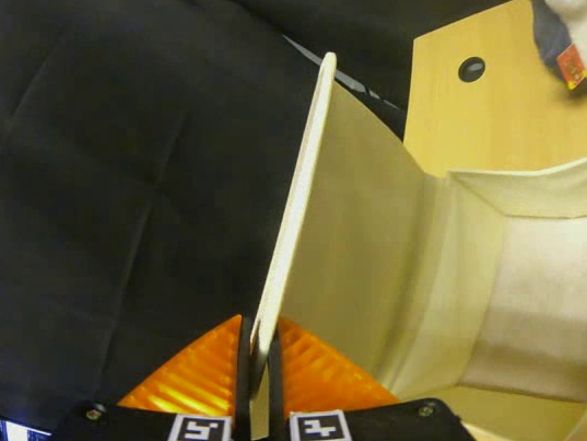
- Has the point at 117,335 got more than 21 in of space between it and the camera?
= Yes.
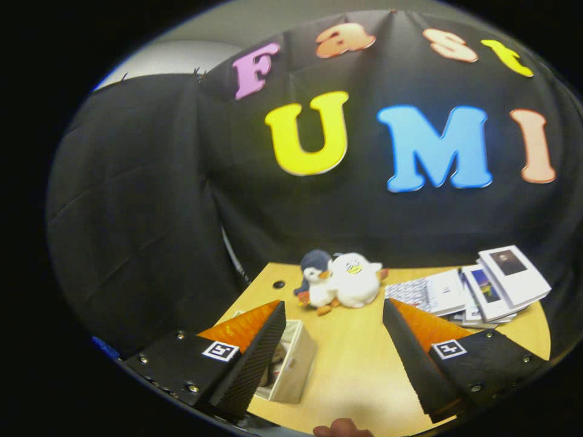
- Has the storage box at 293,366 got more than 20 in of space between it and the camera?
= No.
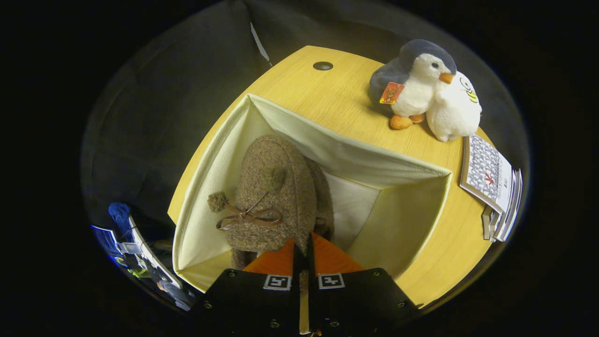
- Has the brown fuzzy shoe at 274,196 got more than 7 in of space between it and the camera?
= No.
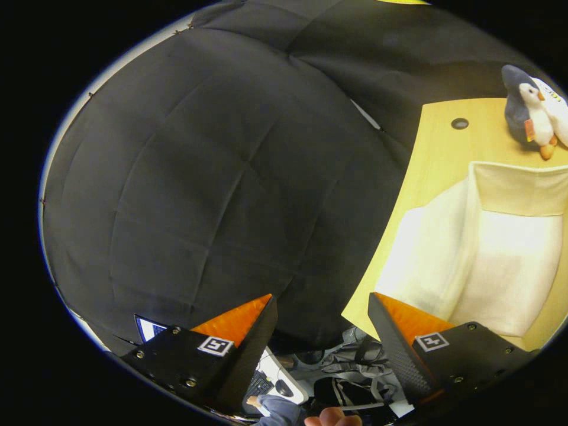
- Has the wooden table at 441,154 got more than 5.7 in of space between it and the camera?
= Yes.
